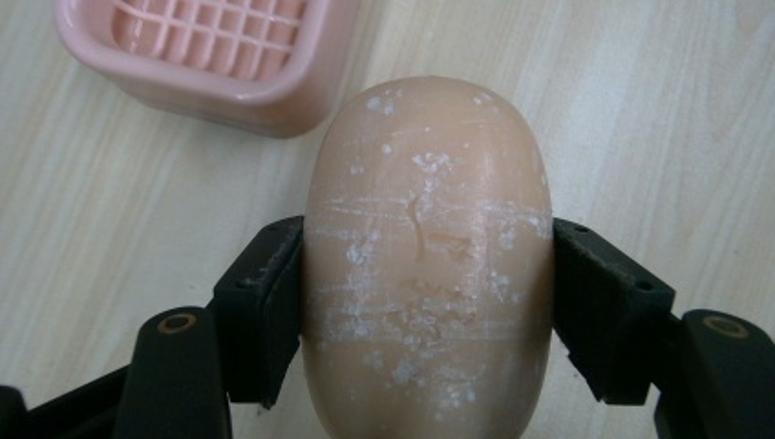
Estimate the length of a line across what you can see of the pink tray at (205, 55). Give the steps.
Actual size ≈ 7.9 cm
Opposite edges: (92, 68), (340, 68)
Size in the image = 340 - 92 = 248 px
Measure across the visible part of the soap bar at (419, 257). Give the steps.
Actual size ≈ 5.2 cm
Opposite edges: (304, 257), (552, 257)
Size in the image = 552 - 304 = 248 px
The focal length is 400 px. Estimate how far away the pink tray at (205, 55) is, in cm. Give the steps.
Depth = focal length × actual size / size in the image = 400 × 7.9 / 248 = 12.7 cm
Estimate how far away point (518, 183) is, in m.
0.079
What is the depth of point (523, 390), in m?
0.079
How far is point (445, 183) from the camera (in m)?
0.075
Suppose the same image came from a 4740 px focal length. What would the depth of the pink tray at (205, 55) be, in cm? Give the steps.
Depth = focal length × actual size / size in the image = 4740 × 7.9 / 248 = 151.0 cm
